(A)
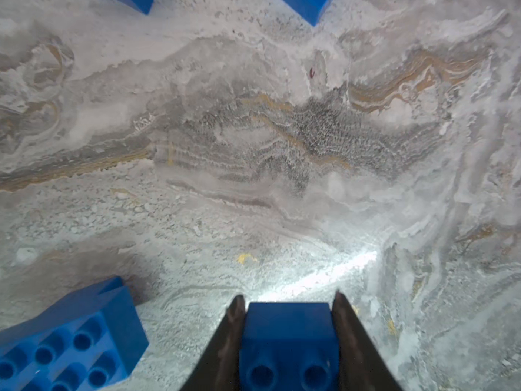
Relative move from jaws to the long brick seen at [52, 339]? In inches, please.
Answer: Move the gripper 3.9 in to the left, 0.8 in down and 0.0 in back.
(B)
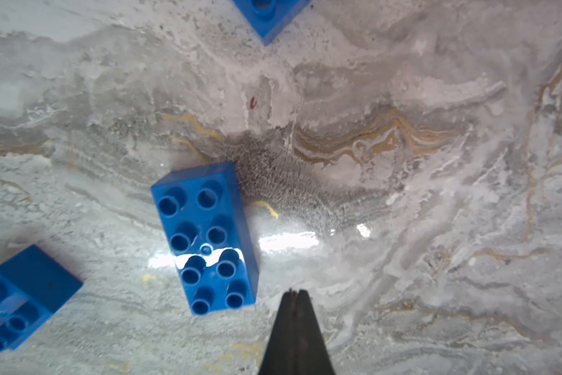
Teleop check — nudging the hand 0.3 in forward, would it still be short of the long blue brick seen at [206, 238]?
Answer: yep
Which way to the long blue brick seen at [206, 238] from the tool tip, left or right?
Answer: Left.
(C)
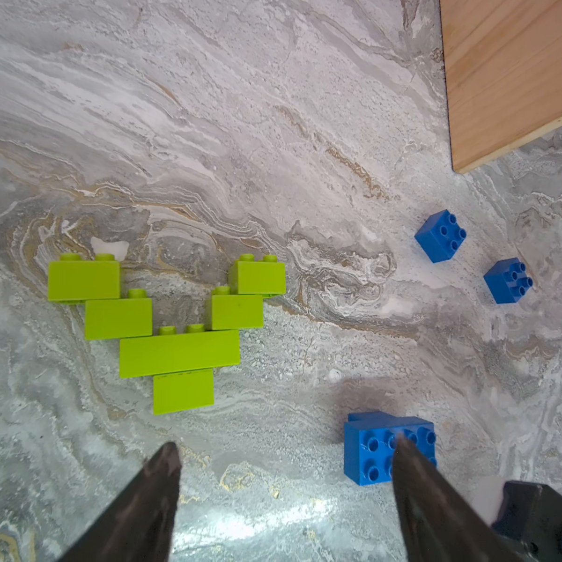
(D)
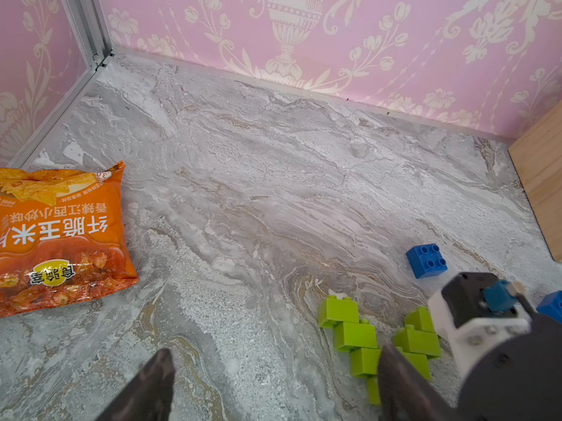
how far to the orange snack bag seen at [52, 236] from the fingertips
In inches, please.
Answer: 10.3 in, roughly.
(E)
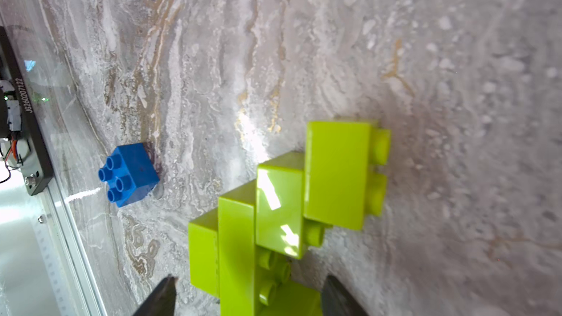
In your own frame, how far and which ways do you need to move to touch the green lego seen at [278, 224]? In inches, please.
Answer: 0.5 in to the right, 0.9 in up and 0.4 in forward to reach the green lego seen at [278, 224].
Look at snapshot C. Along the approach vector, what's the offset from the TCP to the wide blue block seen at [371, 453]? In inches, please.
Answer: Approx. 2.8 in.
